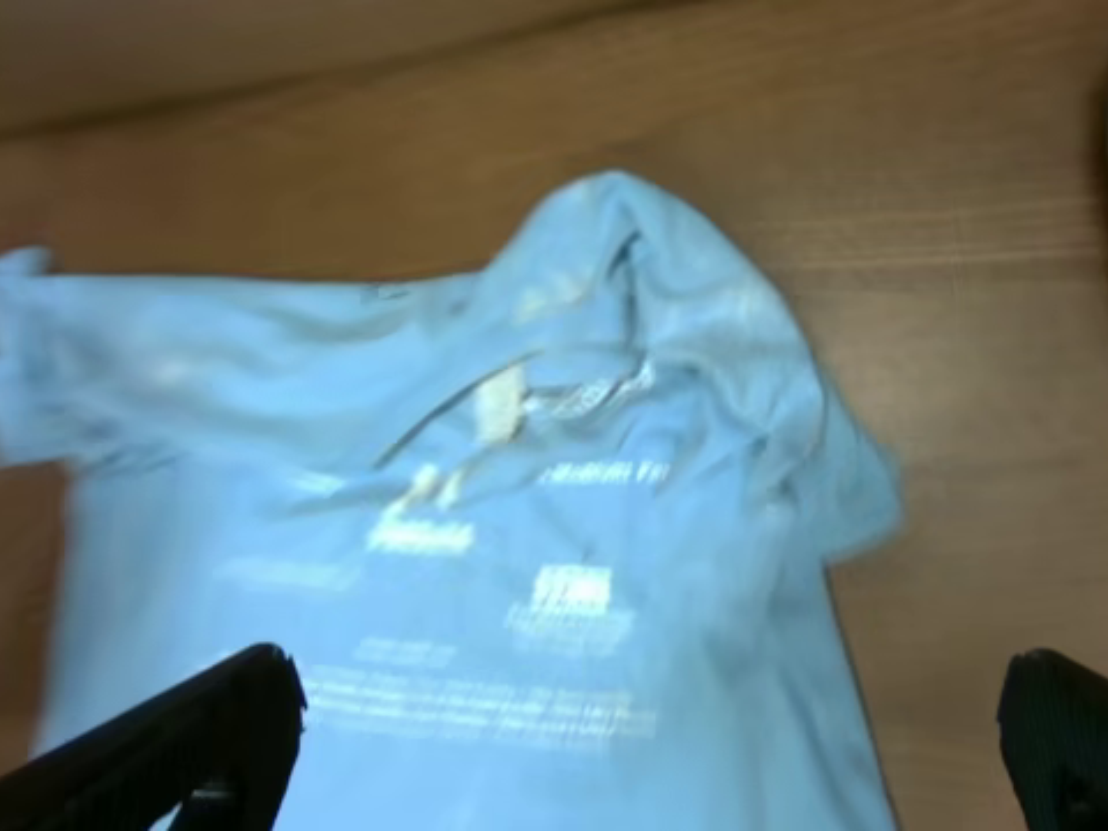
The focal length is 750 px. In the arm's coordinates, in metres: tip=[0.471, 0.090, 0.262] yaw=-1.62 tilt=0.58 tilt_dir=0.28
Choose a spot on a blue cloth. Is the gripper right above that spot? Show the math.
Blue cloth: at (504, 481)
Where the gripper would land: (768, 550)
Gap right in the picture ≈ -0.136 m
Gap up in the picture ≈ 0.032 m
Picture right, in the arm's axes = (cos(yaw), sin(yaw)) = (cos(-1.62), sin(-1.62)) = (-0.049, -0.999)
Picture up, in the arm's axes = (-sin(yaw), cos(yaw)) = (0.999, -0.049)
Move = gap right × picture right + gap up × picture up = -0.136 × (-0.049, -0.999) + 0.032 × (0.999, -0.049) = (0.039, 0.134) m
Target = tip + move = (0.471, 0.090) + (0.039, 0.134) = (0.510, 0.224) m
Length of the move = √(0.039² + 0.134²) = 0.140 m
Lined up (within 0.02 m)? 0.140 ≥ 0.02, so no
